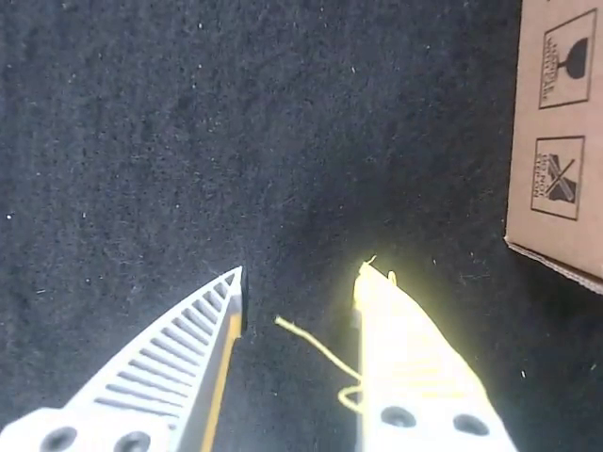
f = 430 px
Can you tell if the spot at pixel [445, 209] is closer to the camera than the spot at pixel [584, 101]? no
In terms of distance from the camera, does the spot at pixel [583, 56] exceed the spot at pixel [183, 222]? no
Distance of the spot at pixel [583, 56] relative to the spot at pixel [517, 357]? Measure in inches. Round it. 4 inches
